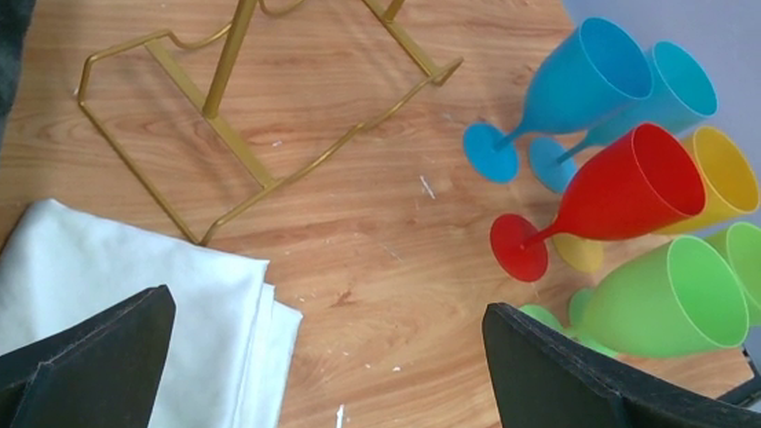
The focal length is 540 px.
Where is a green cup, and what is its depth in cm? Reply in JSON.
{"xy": [673, 302], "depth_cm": 35.9}
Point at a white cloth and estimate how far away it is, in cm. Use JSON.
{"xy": [68, 264], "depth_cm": 35.2}
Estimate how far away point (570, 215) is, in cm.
46.8
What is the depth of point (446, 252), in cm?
50.9
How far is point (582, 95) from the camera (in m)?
0.452
